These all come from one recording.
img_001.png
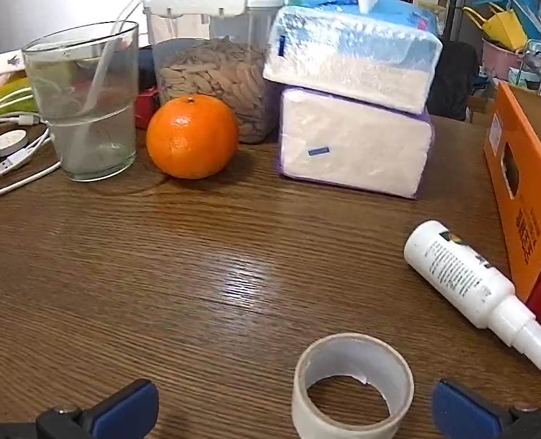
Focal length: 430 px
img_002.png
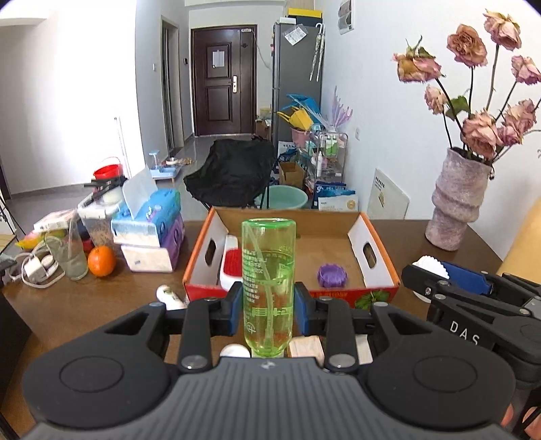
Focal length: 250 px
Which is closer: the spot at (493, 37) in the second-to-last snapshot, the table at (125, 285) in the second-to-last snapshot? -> table at (125, 285) in the second-to-last snapshot
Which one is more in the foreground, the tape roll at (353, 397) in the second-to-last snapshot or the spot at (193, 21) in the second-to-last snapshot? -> tape roll at (353, 397) in the second-to-last snapshot
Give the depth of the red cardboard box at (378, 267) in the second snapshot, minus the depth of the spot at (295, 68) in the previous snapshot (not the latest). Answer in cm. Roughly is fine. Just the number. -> 16
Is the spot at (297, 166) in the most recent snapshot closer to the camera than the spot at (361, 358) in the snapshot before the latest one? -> Nope
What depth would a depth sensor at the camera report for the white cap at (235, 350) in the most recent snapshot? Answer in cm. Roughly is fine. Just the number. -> 32
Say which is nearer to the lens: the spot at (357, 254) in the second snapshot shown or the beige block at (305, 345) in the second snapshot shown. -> beige block at (305, 345) in the second snapshot shown
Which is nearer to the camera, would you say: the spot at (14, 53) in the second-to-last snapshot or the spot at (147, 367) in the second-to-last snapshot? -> spot at (147, 367) in the second-to-last snapshot
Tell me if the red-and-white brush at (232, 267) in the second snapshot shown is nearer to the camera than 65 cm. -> Yep
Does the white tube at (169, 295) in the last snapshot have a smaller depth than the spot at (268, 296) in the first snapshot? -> Nope
